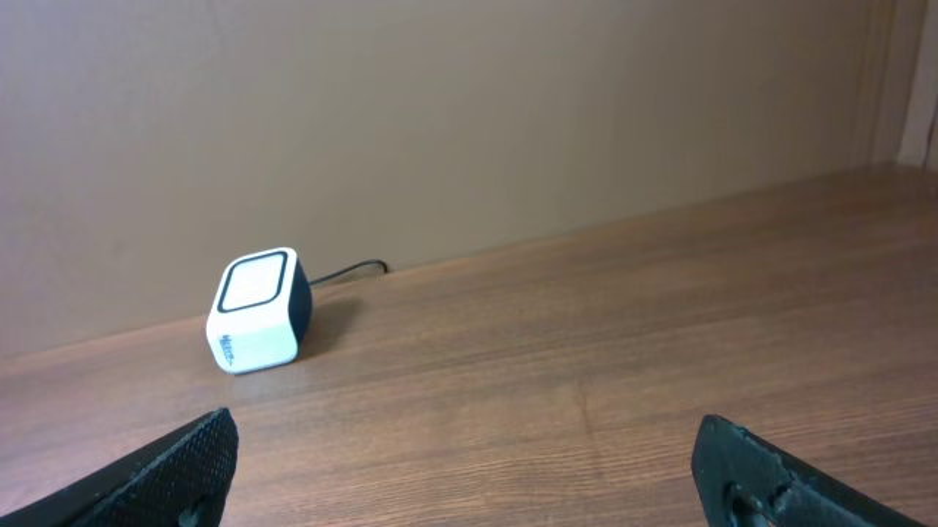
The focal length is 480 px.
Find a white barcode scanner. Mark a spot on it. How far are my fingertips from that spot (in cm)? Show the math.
Where the fingertips would meet: at (463, 436), depth ≈ 9.5 cm
White barcode scanner: at (261, 308), depth ≈ 48.3 cm
Ahead = object depth - fingertip depth = 48.3 - 9.5 = 38.8 cm
Right of the fingertips ≈ -20.7 cm
Down from the fingertips ≈ 1.3 cm
Distance = √(ahead² + right² + down²) = √(38.8² + (-20.7)² + 1.3²) = 44.0 cm
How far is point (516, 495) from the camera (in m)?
0.294
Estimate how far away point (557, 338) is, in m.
0.428
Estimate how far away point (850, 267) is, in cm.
42.5
